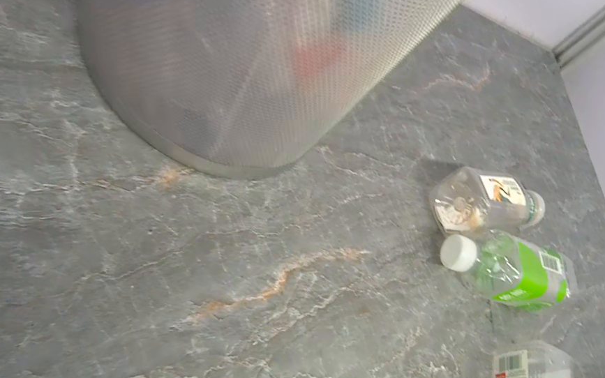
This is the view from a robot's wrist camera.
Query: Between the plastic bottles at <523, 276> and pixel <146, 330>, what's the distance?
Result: 34.7 cm
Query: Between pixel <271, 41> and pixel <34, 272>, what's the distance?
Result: 19.2 cm
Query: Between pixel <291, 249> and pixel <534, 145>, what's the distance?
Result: 46.8 cm
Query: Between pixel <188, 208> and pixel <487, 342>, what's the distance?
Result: 32.1 cm
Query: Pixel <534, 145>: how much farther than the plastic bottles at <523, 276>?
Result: 24.3 cm
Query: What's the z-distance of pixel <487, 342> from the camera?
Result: 46.1 cm
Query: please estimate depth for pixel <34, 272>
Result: 29.2 cm
